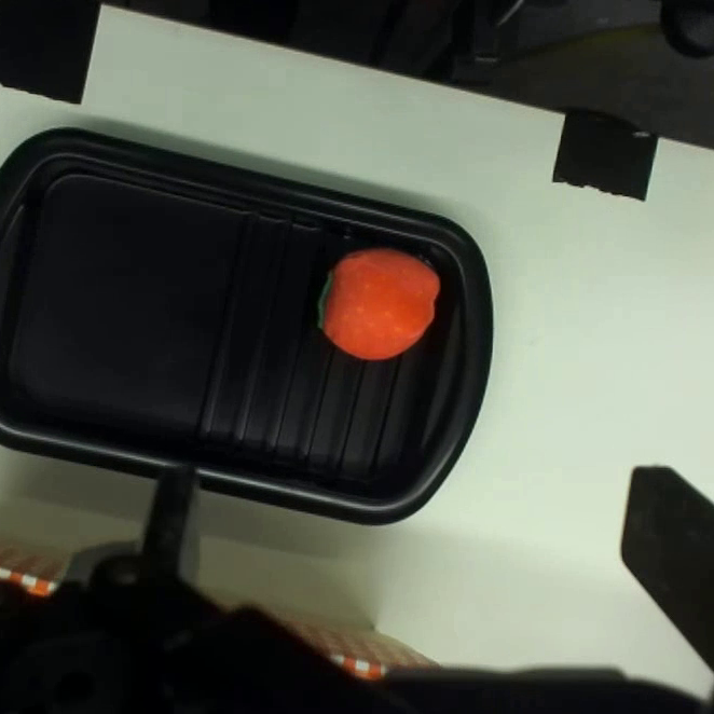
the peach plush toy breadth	0.051 m
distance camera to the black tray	0.380 m
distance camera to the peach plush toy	0.352 m
